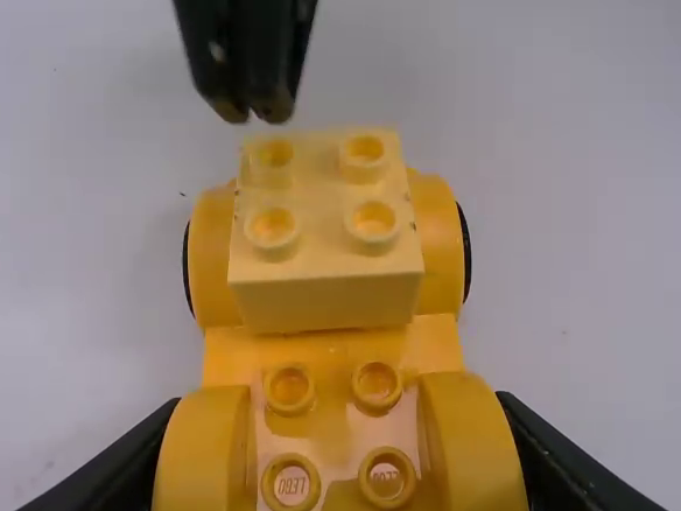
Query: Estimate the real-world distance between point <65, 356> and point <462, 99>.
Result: 0.144m
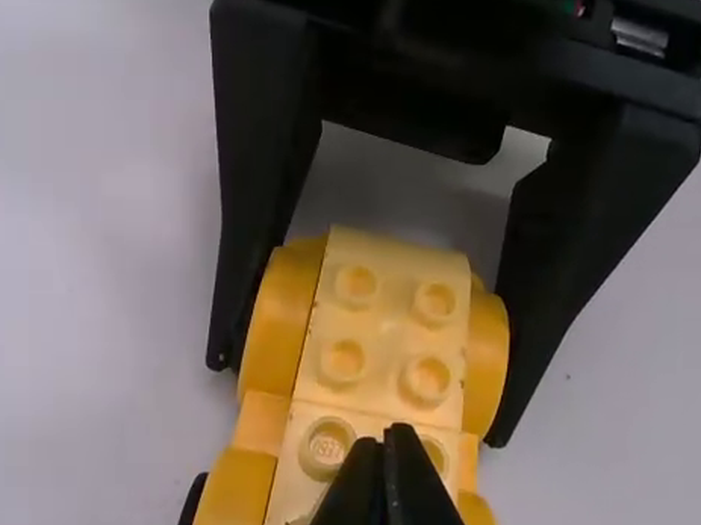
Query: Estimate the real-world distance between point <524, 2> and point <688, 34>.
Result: 0.039m
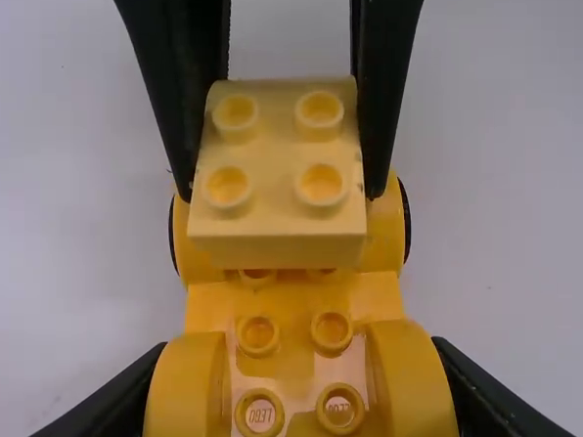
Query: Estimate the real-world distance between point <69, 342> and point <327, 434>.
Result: 0.079m
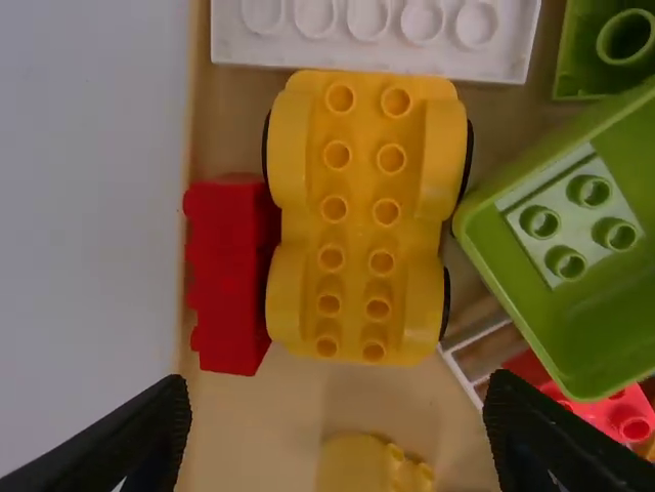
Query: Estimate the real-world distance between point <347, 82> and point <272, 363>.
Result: 0.117m
